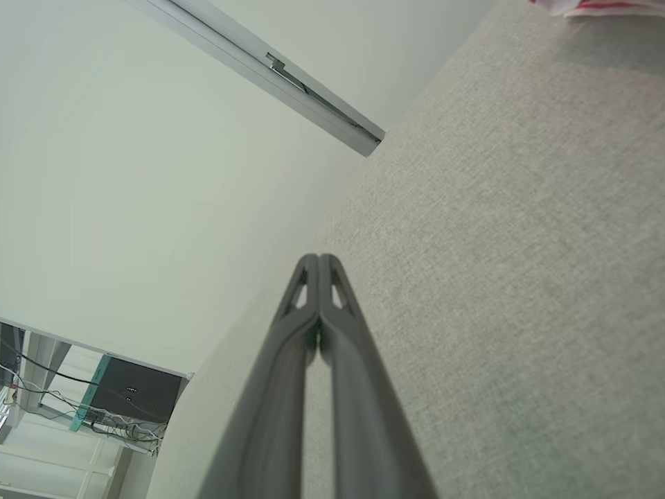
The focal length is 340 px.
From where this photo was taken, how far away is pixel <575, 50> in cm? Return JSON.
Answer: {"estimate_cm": 18.8}
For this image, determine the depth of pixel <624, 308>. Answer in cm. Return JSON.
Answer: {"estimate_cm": 12.0}
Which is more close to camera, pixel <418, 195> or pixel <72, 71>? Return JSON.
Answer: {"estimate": "pixel <418, 195>"}
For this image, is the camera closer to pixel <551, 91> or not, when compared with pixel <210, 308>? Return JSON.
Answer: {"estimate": true}
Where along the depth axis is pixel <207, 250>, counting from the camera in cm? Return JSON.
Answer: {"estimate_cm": 82.0}
